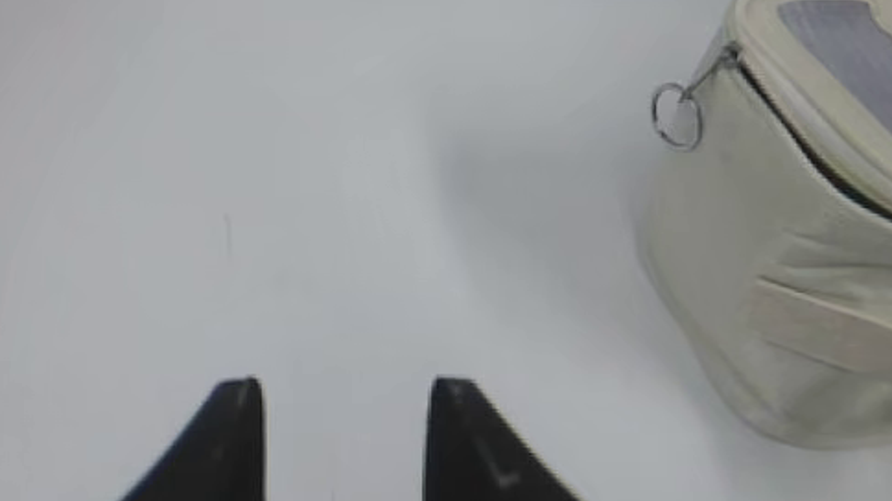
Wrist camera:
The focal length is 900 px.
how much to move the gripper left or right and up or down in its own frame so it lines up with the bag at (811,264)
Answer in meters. right 0.170 meters, down 0.063 meters
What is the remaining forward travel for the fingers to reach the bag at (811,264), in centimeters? 19.9 centimeters
